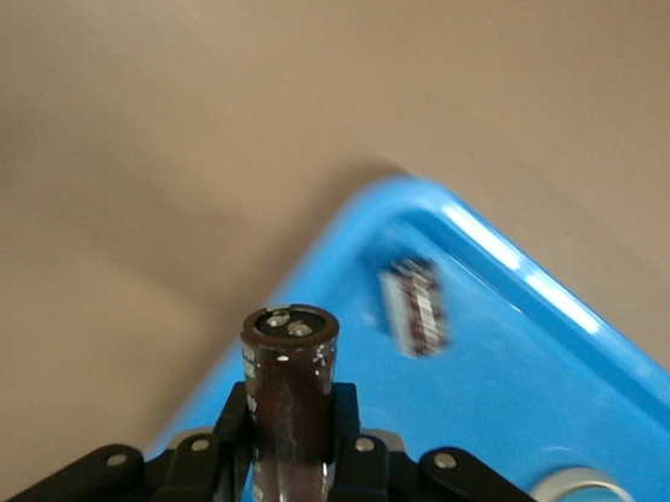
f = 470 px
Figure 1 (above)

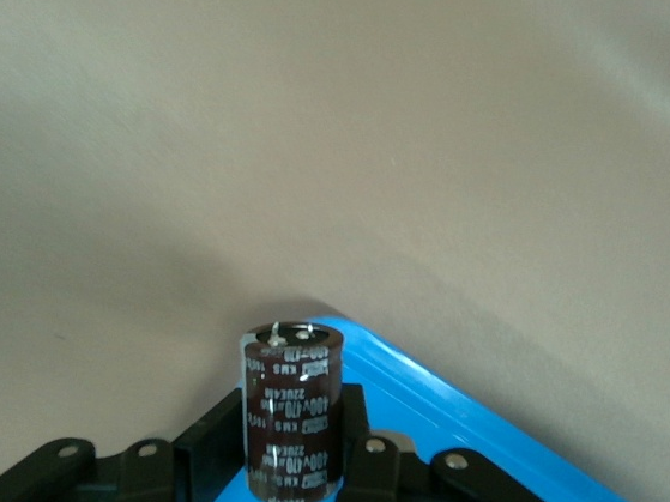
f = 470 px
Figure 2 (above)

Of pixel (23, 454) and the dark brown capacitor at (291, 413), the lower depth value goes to the dark brown capacitor at (291, 413).
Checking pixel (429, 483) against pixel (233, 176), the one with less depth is pixel (429, 483).
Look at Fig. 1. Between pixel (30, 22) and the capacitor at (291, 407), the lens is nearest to the capacitor at (291, 407).
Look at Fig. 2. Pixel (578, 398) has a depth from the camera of 26.1 centimetres.
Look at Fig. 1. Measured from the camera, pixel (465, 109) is 24.7 centimetres away.
